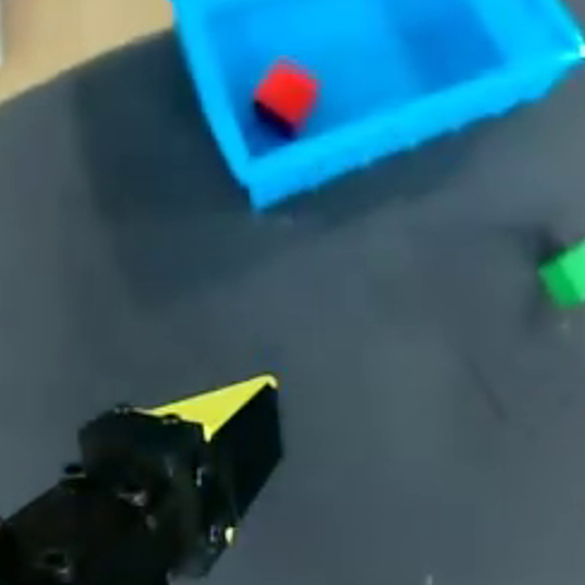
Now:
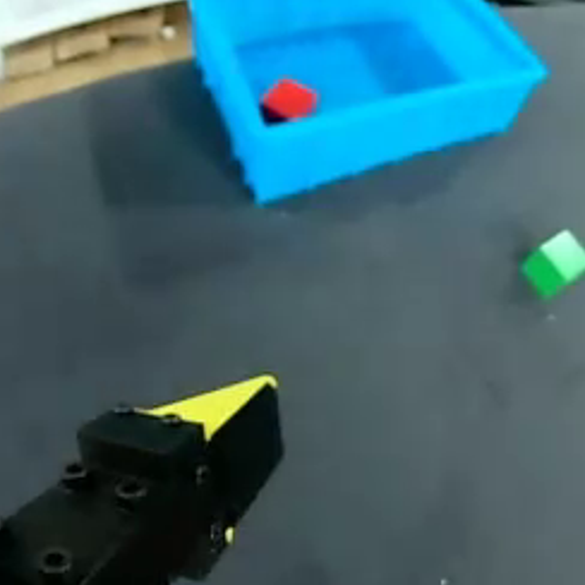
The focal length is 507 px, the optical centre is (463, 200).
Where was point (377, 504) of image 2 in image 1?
[376, 514]
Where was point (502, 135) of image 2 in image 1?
[533, 106]
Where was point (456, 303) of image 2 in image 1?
[467, 314]
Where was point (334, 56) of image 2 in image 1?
[347, 10]
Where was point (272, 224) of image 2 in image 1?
[274, 230]
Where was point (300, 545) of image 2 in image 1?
[307, 549]
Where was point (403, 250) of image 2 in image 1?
[415, 255]
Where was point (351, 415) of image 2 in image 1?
[354, 434]
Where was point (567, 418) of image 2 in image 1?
[565, 430]
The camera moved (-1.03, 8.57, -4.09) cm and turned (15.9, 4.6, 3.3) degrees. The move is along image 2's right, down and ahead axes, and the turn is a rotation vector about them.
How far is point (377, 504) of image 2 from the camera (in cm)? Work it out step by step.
In image 1: (376, 514)
Lens distortion: too large to triangulate
Depth ≈ 22.4 cm
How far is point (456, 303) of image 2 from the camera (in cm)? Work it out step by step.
In image 1: (467, 314)
Lens distortion: small
Corrected for the turn = (467, 314) rotated by (-15.9, -4.6, -3.3) degrees = (436, 477)
Disparity in y = 477 - 303 = 174 px
Pixels from centre = 477 - 200 = 277 px
Depth = (focal length * move down - pixels from centre * move ahead) / disparity = (507 * 8.57 - 277 * (-4.09)) / 174 = (4344.99 - (-1132.93)) / 174 = 5477.92 / 174 = 31.5 cm
